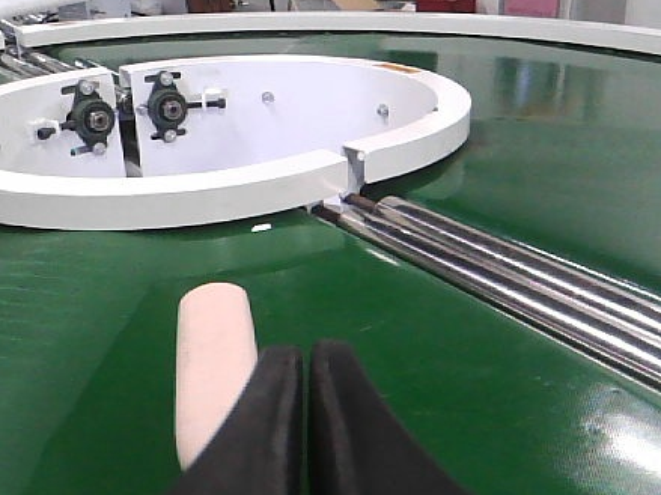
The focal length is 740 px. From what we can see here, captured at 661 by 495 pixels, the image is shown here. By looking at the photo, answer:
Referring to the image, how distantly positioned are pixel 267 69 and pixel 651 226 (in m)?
0.66

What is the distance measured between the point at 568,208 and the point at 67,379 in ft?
1.47

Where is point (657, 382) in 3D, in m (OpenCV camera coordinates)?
(0.179, 0.074, 0.424)

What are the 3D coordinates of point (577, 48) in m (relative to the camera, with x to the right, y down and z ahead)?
(0.448, -0.362, 1.364)

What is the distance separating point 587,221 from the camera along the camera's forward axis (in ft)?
2.10

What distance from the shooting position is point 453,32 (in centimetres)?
153.4

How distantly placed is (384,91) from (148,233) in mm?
527

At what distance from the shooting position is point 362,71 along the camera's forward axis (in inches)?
41.99

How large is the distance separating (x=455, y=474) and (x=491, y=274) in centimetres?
21.5

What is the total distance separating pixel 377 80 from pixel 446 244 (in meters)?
0.51

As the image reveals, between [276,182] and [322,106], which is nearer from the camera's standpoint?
[276,182]

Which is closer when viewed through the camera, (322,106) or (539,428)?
(539,428)

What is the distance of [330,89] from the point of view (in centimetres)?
109.9

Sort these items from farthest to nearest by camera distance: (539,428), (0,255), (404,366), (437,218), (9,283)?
(437,218) > (0,255) > (9,283) > (404,366) > (539,428)

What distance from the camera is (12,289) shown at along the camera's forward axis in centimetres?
52.8

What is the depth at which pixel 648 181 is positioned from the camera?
722 mm

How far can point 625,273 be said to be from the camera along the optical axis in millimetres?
555

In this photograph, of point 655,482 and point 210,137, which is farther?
point 210,137

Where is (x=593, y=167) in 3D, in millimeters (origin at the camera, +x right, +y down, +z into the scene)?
(265, -81, 762)

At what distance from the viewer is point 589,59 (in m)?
1.27

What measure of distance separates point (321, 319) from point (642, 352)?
0.631ft

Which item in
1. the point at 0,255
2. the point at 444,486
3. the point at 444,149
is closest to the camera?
the point at 444,486

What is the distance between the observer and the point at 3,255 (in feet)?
1.90
